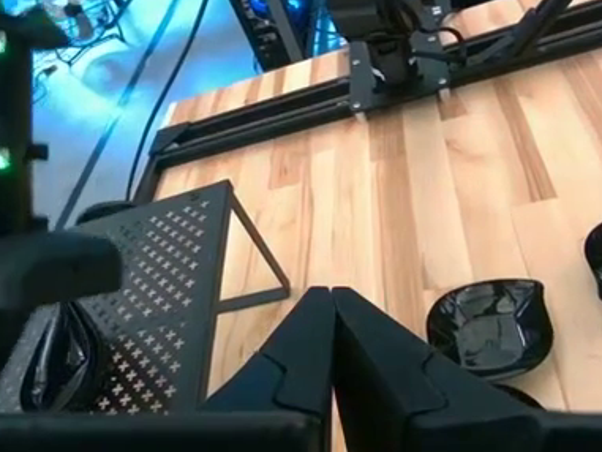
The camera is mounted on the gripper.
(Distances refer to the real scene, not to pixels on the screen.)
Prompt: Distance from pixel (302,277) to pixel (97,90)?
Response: 342.8 cm

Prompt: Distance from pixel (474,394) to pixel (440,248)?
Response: 43.8 cm

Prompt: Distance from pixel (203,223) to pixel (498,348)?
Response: 23.8 cm

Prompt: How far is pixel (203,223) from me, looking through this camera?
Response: 39.2 cm

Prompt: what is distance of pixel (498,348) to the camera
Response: 37.7 cm

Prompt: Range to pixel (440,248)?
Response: 48.7 cm

